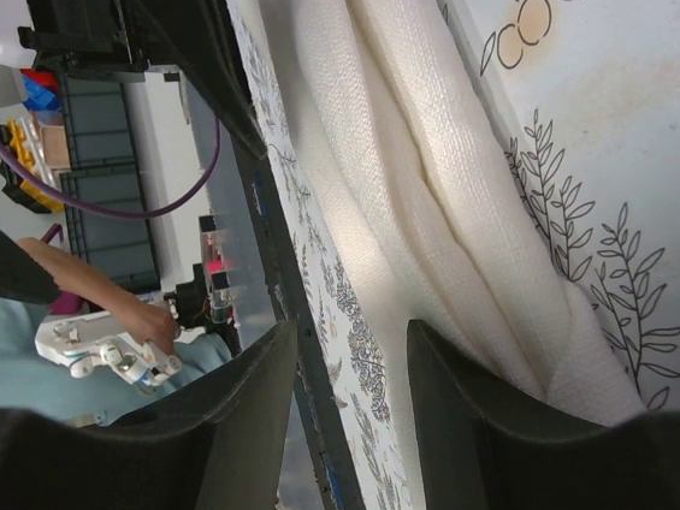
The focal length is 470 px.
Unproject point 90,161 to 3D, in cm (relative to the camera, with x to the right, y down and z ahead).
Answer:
(-118.9, -44.4, 230.3)

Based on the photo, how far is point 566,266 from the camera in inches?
3.75

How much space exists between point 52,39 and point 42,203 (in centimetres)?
237.3

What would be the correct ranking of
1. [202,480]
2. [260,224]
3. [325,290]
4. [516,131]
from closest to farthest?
[202,480], [516,131], [325,290], [260,224]

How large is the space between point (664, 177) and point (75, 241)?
8.035 feet

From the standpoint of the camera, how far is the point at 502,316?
0.349ft

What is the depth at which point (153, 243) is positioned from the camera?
2.28m

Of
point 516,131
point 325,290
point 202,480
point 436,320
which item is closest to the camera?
point 202,480

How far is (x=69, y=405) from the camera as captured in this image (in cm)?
95.9

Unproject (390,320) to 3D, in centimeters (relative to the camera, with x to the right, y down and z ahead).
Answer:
(1.7, 2.2, 15.7)

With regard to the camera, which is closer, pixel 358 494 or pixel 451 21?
pixel 451 21

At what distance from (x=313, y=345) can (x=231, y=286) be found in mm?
475

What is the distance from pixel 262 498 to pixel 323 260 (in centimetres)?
16.5

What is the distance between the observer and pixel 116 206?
2262 mm

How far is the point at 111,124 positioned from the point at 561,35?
2641mm

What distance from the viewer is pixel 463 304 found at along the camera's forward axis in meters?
0.11

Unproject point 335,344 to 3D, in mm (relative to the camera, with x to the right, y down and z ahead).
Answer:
(-2, 50, 263)

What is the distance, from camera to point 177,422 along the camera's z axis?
0.07 m

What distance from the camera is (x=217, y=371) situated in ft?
0.33

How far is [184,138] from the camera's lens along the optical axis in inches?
97.13

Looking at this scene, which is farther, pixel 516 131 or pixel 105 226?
pixel 105 226

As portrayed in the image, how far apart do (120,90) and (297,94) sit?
8.708 feet

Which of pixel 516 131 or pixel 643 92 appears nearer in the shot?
pixel 643 92
